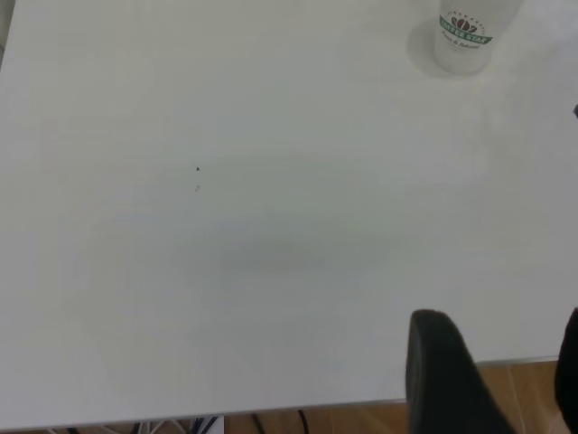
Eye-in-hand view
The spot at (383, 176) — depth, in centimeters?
Somewhere near 54.7 cm.
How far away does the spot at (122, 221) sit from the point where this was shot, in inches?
I'd say 21.0 in.
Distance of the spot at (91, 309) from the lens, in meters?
Close to 0.497 m.
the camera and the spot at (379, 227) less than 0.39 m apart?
Nope.
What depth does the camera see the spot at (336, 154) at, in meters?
Looks like 0.559 m.
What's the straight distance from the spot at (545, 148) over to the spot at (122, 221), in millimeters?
They're about 421 mm apart.
